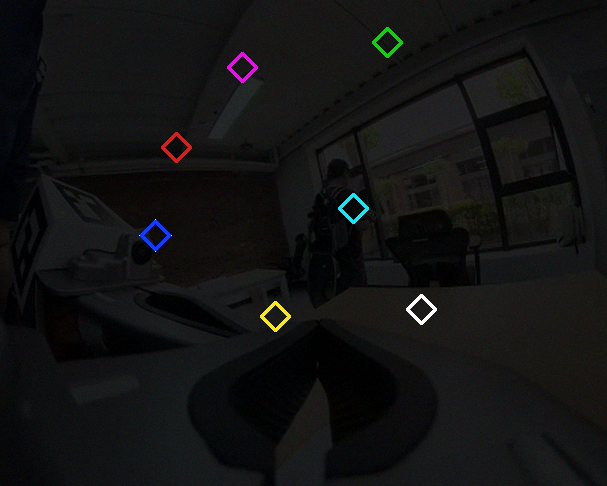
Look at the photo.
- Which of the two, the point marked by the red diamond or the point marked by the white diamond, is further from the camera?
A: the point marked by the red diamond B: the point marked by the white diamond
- A
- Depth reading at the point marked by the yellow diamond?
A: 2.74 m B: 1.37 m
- A
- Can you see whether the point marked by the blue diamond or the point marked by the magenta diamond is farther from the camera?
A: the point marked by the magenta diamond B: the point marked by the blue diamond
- B
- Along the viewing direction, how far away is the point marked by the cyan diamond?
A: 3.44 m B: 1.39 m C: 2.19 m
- B
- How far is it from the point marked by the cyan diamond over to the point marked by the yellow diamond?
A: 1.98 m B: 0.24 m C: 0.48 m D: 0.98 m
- A
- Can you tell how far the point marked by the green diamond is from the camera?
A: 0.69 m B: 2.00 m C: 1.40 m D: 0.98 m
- C
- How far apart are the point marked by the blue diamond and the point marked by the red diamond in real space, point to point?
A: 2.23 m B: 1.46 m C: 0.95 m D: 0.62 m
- B
